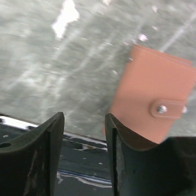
Looking down the gripper's axis, how far ahead of the tips is the card holder seen at (153,98) (centimetres)?

2.7

Do you need to move left to be aligned with the card holder seen at (153,98)? Return a boolean.

false

